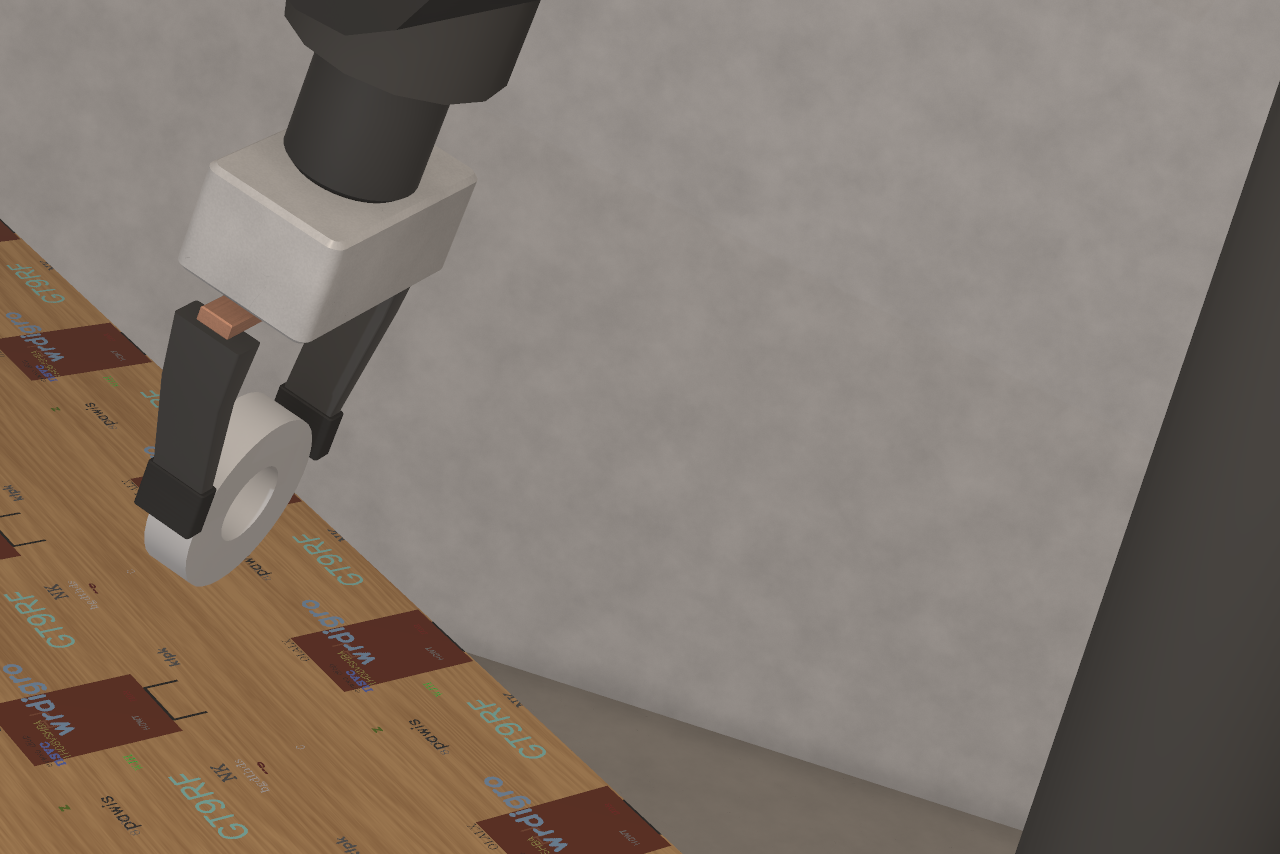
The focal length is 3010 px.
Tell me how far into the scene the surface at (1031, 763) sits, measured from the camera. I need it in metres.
3.1

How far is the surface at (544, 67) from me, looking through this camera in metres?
2.9

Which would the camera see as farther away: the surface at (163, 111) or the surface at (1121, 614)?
surface at (163, 111)

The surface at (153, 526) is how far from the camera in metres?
1.1

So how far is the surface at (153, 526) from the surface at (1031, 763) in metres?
2.1

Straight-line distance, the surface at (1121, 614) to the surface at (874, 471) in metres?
2.2

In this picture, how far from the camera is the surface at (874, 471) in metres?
3.0

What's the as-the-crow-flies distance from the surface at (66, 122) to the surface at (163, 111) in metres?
0.1

